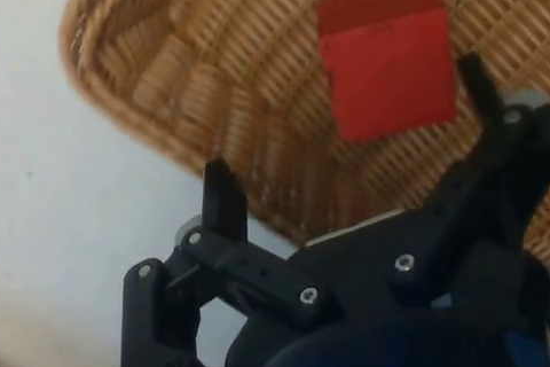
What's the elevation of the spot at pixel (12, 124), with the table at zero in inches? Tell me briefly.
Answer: Its height is 0.0 in.
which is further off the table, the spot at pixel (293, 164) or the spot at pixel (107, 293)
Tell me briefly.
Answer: The spot at pixel (293, 164) is higher.
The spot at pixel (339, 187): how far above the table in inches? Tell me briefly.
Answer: Its height is 1.1 in.
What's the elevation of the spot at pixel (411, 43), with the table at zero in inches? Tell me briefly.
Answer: It's 2.9 in up.
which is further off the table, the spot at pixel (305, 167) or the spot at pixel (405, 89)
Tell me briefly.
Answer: It's the spot at pixel (405, 89).
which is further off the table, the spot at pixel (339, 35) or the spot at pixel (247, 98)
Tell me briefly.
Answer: It's the spot at pixel (339, 35).
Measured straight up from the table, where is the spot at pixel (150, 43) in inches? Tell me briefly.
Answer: It's 1.2 in up.
